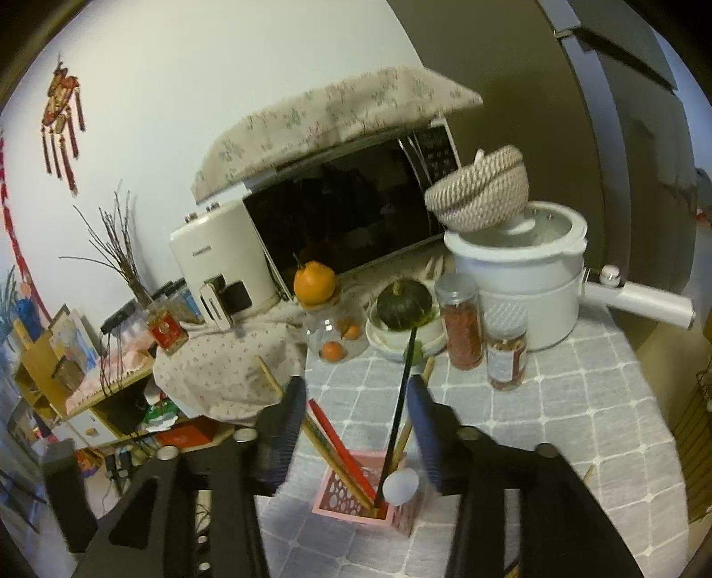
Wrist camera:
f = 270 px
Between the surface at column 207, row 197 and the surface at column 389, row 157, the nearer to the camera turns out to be the surface at column 207, row 197.
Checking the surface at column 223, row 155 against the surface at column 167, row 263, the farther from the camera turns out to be the surface at column 167, row 263.
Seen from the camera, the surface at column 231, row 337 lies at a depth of 24.7in.
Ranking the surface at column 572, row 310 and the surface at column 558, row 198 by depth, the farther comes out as the surface at column 558, row 198.
